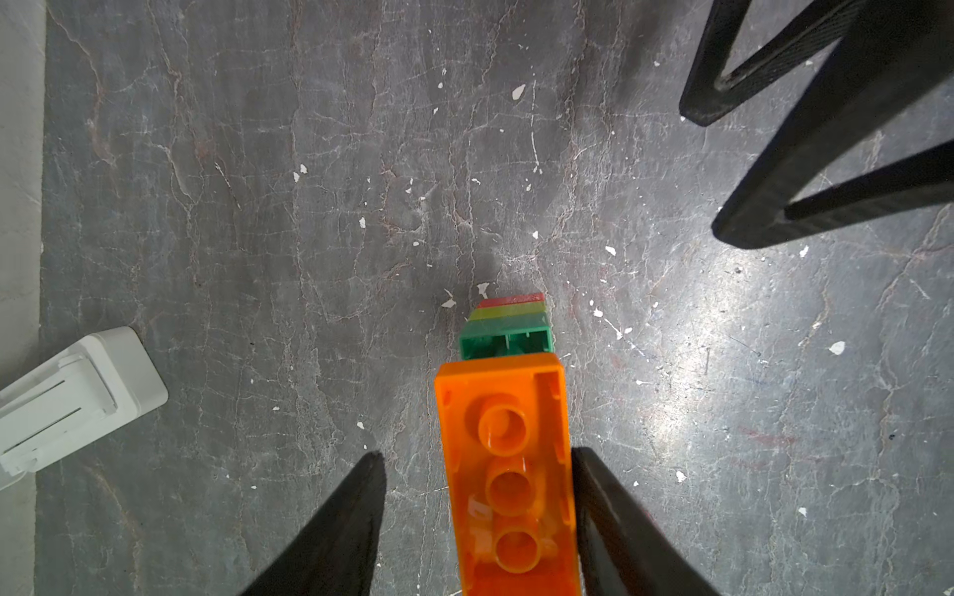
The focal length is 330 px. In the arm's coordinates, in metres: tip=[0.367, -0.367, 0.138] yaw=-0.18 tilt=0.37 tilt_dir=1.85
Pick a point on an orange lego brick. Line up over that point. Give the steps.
Orange lego brick: at (509, 464)
Spot straight below the gripper: (476, 473)
Offset right in the picture ≈ 0.010 m
Offset up in the picture ≈ 0.010 m
Picture right, in the arm's axes = (cos(yaw), sin(yaw)) = (cos(-0.18), sin(-0.18)) = (0.984, -0.179)
Picture up, in the arm's axes = (-sin(yaw), cos(yaw)) = (0.179, 0.984)
Move = offset right · picture right + offset up · picture up = 0.010 · (0.984, -0.179) + 0.010 · (0.179, 0.984) = (0.012, 0.008) m
New position = tip + move = (0.367, -0.367) + (0.012, 0.008) = (0.379, -0.359) m
Length of the move = √(0.012² + 0.008²) = 0.014 m
Lined up already (within 0.02 m)? 0.014 < 0.02, so yes
